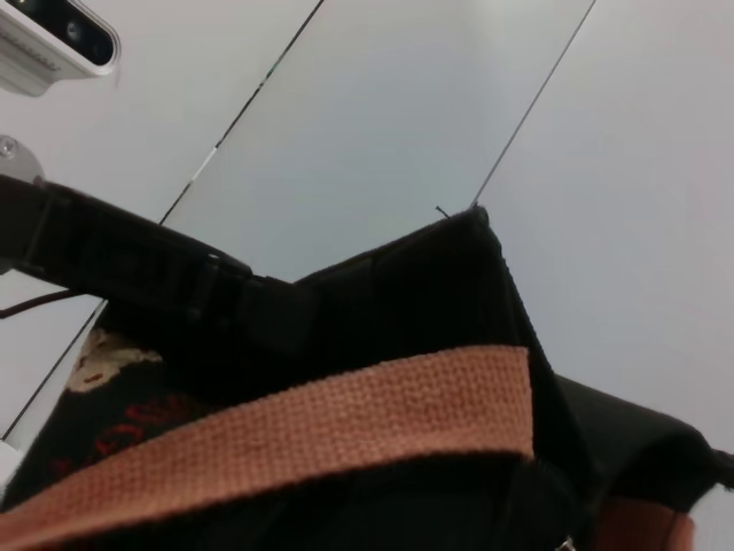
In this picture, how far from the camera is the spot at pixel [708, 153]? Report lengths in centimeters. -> roughly 62.1 centimeters
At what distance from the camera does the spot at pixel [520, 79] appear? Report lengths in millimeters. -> roughly 738 millimeters
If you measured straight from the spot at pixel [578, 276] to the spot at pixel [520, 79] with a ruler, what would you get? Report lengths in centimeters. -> roughly 24.5 centimeters
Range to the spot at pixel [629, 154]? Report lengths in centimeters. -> roughly 65.1 centimeters
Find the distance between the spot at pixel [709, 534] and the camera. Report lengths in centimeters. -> roughly 47.4 centimeters
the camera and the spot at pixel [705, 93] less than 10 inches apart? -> no
